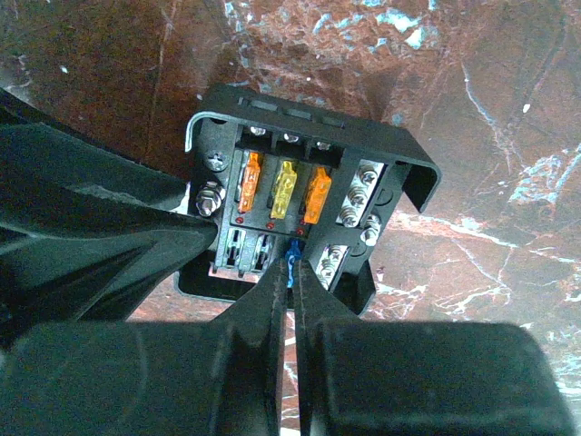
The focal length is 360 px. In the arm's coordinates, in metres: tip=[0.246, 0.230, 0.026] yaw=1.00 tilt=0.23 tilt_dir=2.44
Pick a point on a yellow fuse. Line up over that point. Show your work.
Yellow fuse: pixel (287, 176)
Going straight down, the gripper lands at: (279, 254)
Offset right in the image ≈ 0.004 m
Offset up in the image ≈ 0.040 m
Image right, in the arm's axes = (cos(yaw), sin(yaw)) = (cos(1.00), sin(1.00)) = (0.540, 0.841)
Image up, in the arm's axes = (-sin(yaw), cos(yaw)) = (-0.841, 0.540)
Move = offset right · image right + offset up · image up = 0.004 · (0.540, 0.841) + 0.040 · (-0.841, 0.540) = (-0.031, 0.025) m
Goal = tip + move = (0.246, 0.230) + (-0.031, 0.025) = (0.215, 0.255) m
Distance to move = √((-0.031)² + 0.025²) = 0.040 m
Already lined up (within 0.02 m)? 0.040 ≥ 0.02, so no
